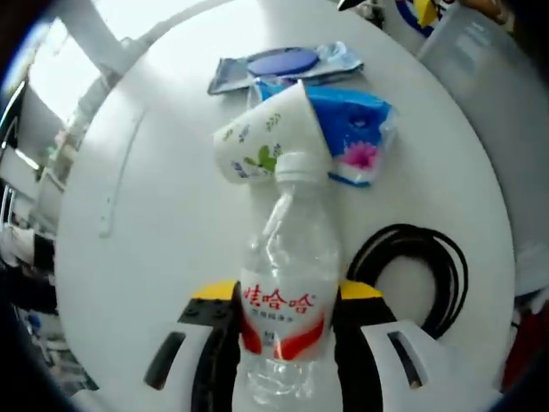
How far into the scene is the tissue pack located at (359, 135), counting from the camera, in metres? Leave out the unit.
0.143
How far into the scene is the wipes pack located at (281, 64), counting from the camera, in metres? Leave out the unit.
0.212
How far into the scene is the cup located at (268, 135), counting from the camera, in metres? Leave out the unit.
0.117
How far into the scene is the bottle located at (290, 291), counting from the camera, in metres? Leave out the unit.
0.075
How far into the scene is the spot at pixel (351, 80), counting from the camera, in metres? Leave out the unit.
0.195
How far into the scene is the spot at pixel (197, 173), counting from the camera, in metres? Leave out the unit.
0.197
